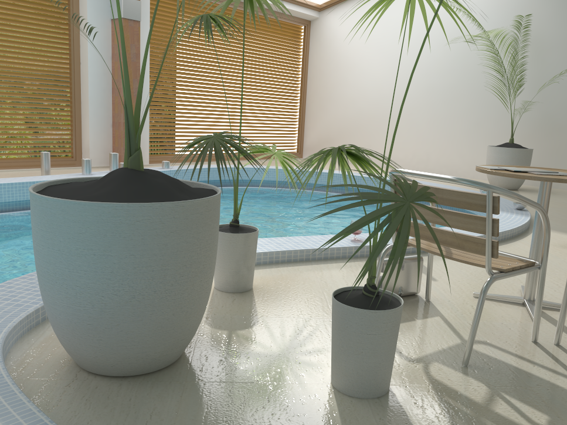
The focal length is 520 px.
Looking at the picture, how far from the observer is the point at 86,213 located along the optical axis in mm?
1578

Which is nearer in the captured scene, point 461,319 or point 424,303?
point 461,319

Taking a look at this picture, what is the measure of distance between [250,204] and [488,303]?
14.7ft

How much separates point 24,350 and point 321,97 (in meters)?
10.1

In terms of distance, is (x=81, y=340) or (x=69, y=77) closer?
(x=81, y=340)

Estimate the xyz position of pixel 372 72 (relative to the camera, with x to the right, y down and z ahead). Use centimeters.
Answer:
(179, -283, 1055)

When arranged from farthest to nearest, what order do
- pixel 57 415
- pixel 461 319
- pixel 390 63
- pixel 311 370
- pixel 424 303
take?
pixel 390 63, pixel 424 303, pixel 461 319, pixel 311 370, pixel 57 415

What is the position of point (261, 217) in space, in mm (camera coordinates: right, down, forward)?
(-256, 56, 6146)

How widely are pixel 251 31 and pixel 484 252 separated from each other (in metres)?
9.34

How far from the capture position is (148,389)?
69.0 inches

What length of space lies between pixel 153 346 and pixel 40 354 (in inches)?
20.6

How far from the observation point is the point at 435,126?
32.1 feet

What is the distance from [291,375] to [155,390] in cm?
49

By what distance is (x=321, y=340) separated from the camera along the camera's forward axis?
2.22 m

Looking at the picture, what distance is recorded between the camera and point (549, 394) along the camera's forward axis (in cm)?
187

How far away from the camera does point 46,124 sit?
7.69 m

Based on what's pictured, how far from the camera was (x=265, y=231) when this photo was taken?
5.42 meters

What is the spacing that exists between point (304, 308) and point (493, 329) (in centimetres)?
90

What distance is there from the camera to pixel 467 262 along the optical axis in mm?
2252

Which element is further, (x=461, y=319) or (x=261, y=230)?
(x=261, y=230)

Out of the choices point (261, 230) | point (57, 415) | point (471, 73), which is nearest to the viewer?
point (57, 415)

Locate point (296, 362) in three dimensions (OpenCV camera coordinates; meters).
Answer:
(0.05, 0.58, 2.00)

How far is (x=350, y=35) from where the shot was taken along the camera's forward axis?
1079 centimetres
